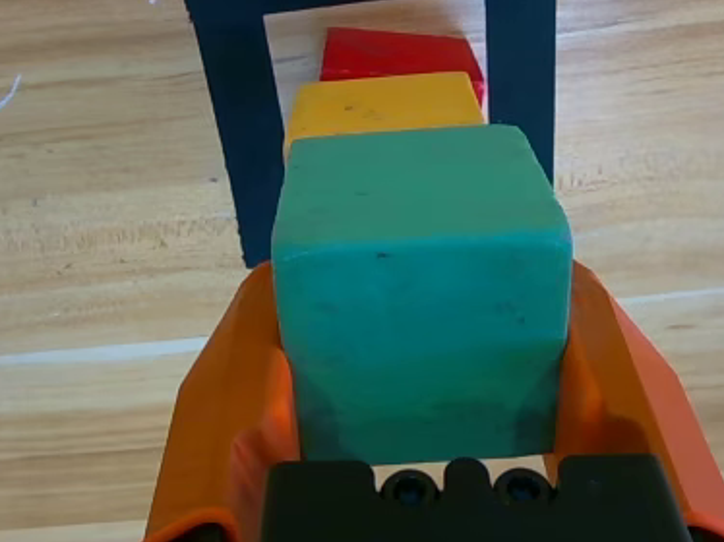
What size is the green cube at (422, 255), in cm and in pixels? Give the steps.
Physical size ≈ 5.4 cm
Edge pixels: (415, 131), (434, 460)
Size in pixels = √((434 − 415)² + (460 − 131)²) = 330 px
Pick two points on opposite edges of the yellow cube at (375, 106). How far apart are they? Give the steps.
Physical size ≈ 3.9 cm
Edge pixels: (292, 119), (473, 92)
Size in pixels = √((473 − 292)² + (119 − 92)²) = 183 px
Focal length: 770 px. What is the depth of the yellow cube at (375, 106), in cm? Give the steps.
Distance from the camera = focal length × physical size ÷ size in pixels = 770 × 3.9 ÷ 183 = 16.4 cm
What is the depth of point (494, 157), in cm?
12.2
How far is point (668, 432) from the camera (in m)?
0.096
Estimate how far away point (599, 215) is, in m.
0.247
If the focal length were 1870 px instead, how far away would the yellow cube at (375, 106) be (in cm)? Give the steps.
Distance from the camera = focal length × physical size ÷ size in pixels = 1870 × 3.9 ÷ 183 = 39.9 cm
